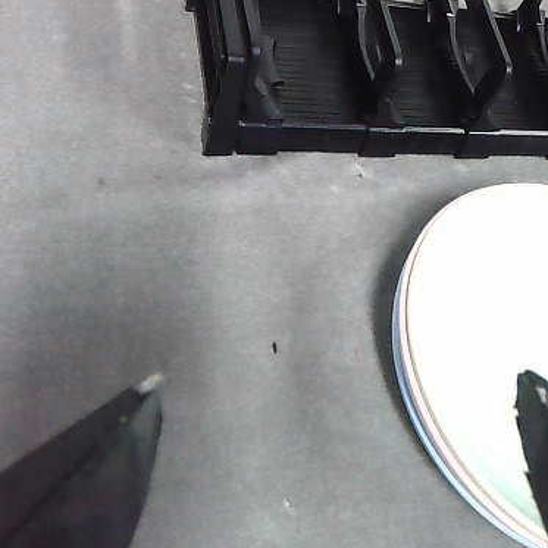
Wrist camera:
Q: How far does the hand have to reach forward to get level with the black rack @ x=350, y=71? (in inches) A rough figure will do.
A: Approx. 13 in.
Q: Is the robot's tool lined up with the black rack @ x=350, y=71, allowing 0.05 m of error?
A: Yes.
